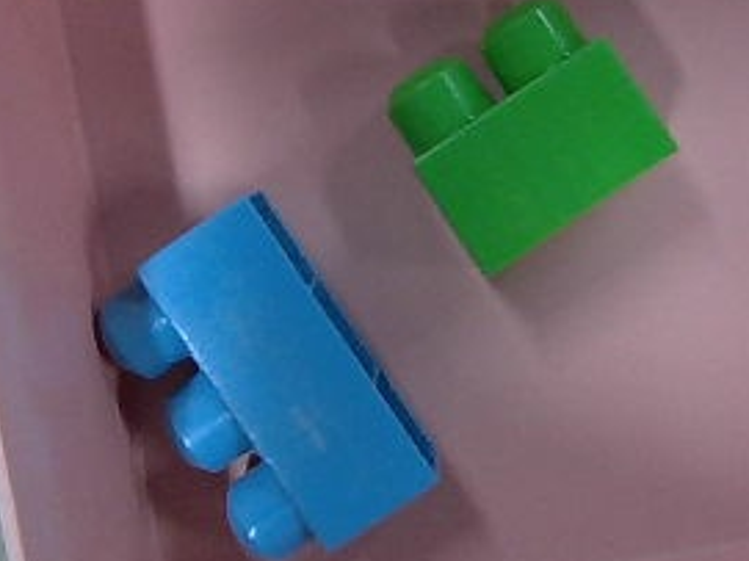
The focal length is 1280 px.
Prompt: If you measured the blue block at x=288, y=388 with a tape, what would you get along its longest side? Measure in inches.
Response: 4

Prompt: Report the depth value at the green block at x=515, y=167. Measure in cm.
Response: 36

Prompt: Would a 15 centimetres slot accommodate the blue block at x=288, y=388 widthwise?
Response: yes

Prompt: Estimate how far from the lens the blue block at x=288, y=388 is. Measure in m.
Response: 0.36

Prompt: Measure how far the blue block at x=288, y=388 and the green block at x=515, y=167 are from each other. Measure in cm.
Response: 9

